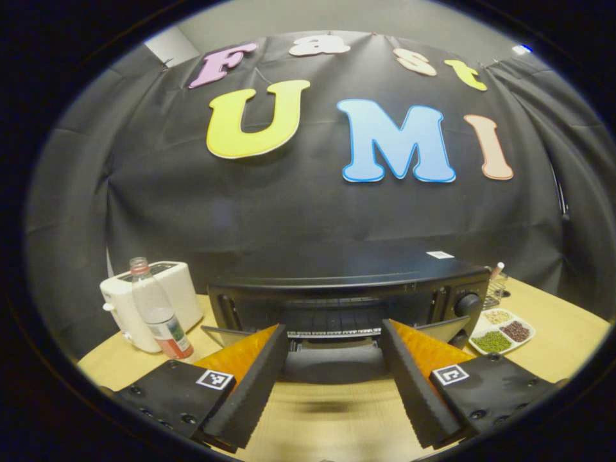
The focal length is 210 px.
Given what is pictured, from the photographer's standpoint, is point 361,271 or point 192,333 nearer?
point 361,271

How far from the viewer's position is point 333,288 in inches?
7.72

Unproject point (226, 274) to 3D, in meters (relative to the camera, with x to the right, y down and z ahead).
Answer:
(-0.108, 0.064, 0.248)

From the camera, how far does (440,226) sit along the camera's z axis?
50.3 cm

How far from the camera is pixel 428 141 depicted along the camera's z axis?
1.642 feet

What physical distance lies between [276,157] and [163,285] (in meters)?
0.46

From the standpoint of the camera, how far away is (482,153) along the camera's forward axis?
0.48 m

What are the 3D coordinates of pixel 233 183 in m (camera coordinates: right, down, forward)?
(-0.213, -0.154, 0.544)

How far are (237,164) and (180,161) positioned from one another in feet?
0.73

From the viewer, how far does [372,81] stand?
1.674 ft

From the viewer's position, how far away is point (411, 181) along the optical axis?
510 millimetres

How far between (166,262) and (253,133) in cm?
47.4

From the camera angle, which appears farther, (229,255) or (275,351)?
(229,255)

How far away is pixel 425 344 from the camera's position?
9.0 cm

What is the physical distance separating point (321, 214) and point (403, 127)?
0.40m

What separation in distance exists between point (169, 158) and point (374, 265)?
2.374 feet

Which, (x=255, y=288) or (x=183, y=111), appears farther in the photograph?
(x=183, y=111)

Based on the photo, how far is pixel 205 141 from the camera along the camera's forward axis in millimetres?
540

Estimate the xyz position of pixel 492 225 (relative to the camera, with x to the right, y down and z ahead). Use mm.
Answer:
(608, -26, 476)

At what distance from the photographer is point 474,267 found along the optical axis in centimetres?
18.9

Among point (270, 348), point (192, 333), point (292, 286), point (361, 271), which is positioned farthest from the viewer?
point (192, 333)

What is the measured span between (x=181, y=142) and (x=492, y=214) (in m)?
1.09

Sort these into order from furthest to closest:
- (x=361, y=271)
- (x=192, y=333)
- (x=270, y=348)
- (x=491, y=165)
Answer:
(x=491, y=165), (x=192, y=333), (x=361, y=271), (x=270, y=348)
